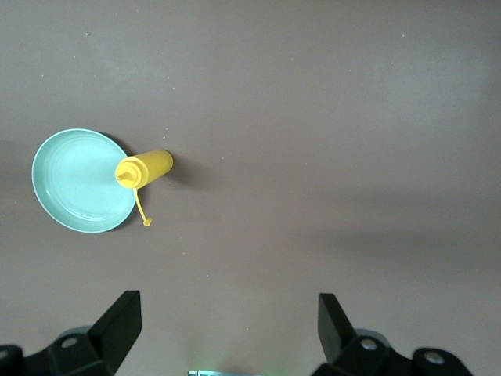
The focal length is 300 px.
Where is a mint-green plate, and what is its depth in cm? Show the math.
Pixel: (77, 188)
Endpoints: (72, 129), (91, 232)
Apparent size = sqrt((91 - 72)**2 + (232 - 129)**2) = 105 px
Physical size ~ 19.6 cm
Distance from the camera = focal length * physical size / apparent size = 300 * 19.6 / 105 = 56.0 cm
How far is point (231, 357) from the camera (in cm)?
67.3
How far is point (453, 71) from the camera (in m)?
0.52
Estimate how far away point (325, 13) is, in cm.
50.7
